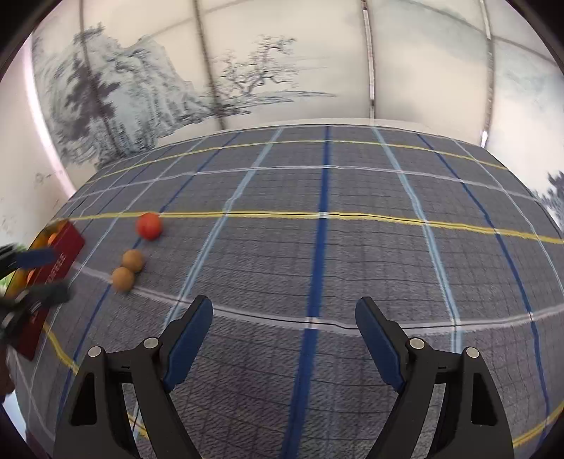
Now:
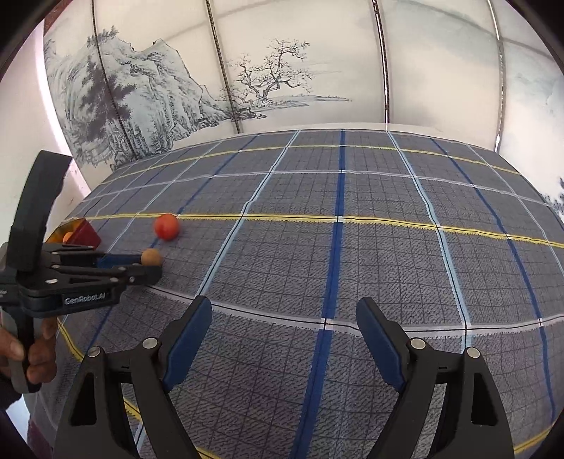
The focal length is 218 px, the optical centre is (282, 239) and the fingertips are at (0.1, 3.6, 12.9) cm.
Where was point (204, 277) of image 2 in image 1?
[187, 276]
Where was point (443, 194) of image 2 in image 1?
[430, 189]
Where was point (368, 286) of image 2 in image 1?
[354, 283]
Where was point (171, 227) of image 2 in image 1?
[154, 226]
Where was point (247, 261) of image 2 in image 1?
[230, 260]
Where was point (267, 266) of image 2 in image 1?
[250, 264]
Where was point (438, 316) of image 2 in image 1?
[426, 312]
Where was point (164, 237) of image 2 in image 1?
[147, 236]
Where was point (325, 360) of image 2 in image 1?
[311, 360]
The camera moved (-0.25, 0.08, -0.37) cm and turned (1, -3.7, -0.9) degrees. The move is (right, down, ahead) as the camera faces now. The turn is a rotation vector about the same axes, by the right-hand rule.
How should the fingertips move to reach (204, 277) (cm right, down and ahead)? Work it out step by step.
Match in image 1: (187, 276)
Lens distortion: small
With the camera's turn undone = (187, 276) rotated by (-1, 3.7, 0.9) degrees = (202, 278)
Parallax in x = 202 − 204 = -2 px, too small to triangulate
Depth by eye ≈ 18.2 cm
Right of the camera ≈ -6.9 cm
Down from the camera ≈ 3.3 cm
From the fingertips = (right, down, depth) − fingertips = (-6.9, 3.3, 18.2) − (0.1, 3.6, 12.9) = (-7.0, -0.3, 5.3) cm
Would the fingertips close on that exact spot? no
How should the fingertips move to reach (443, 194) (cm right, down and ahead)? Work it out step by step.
Match in image 1: (430, 189)
Lens distortion: too large to triangulate
Depth by eye ≈ 21.3 cm
Right of the camera ≈ 20.1 cm
Down from the camera ≈ -5.6 cm
From the fingertips = (right, down, depth) − fingertips = (20.1, -5.6, 21.3) − (0.1, 3.6, 12.9) = (20.0, -9.2, 8.4) cm
Would the fingertips close on that exact spot? no
